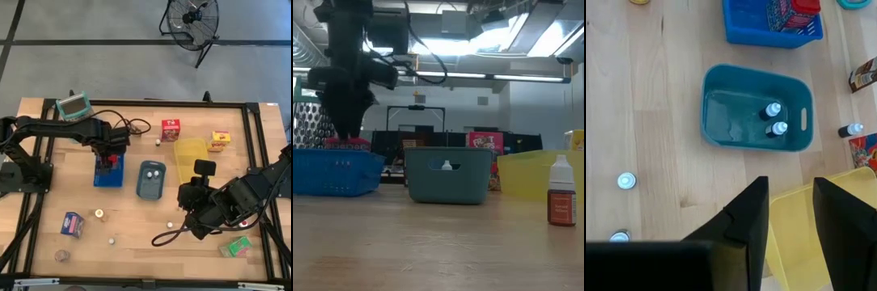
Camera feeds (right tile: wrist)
The gap from the gripper tips to the yellow tray located at 799,235 is around 318 millimeters.
